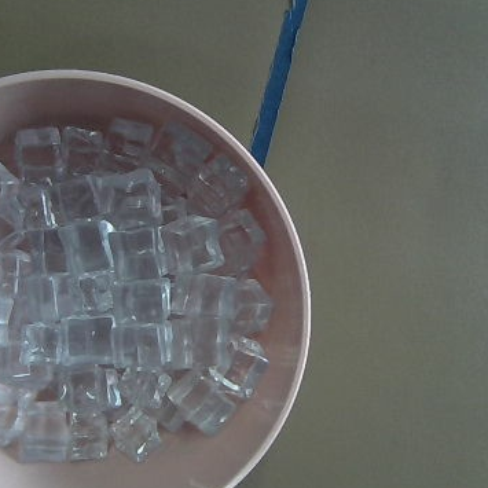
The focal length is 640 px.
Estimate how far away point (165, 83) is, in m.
0.354
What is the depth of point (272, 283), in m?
0.315
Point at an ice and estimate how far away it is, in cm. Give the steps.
Position in the image: (191, 244)
Edge pixels: (165, 249), (218, 240)
Apparent size = √((218 − 165)² + (249 − 240)²) = 54 px
Actual size ≈ 2.5 cm
Distance = focal length × actual size / apparent size = 640 × 2.5 / 54 = 29.6 cm
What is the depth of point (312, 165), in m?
0.357
